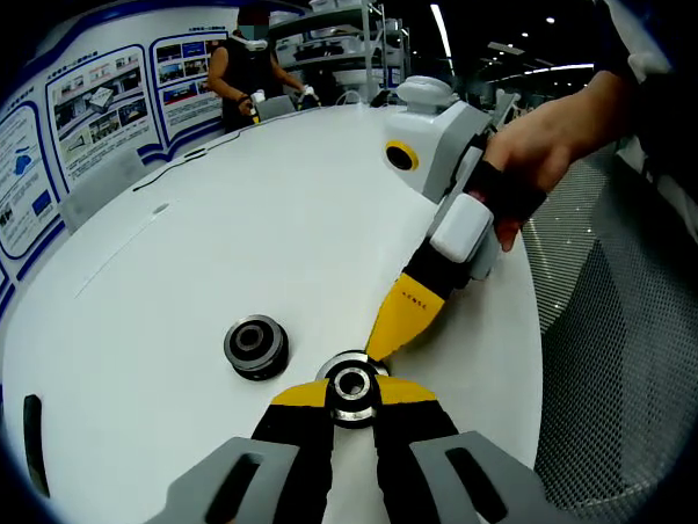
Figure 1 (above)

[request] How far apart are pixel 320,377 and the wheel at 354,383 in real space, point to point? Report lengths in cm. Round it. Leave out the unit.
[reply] 2
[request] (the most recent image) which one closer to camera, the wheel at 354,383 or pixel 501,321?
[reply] wheel at 354,383
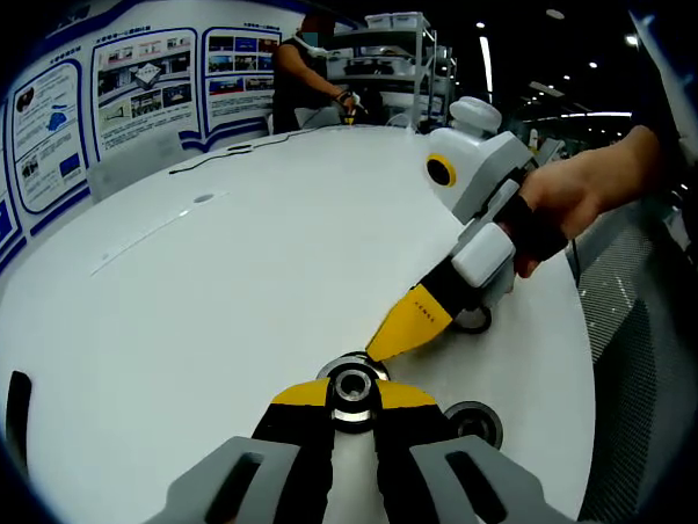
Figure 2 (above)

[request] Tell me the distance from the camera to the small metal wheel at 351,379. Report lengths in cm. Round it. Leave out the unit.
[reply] 12
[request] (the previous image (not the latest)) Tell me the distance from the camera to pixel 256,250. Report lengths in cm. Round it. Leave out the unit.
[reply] 25
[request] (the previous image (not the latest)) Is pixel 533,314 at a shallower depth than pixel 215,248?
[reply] yes
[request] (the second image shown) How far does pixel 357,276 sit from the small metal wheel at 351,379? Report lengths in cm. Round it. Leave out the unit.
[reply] 11
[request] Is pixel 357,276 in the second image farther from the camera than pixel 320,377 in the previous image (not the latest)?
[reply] yes
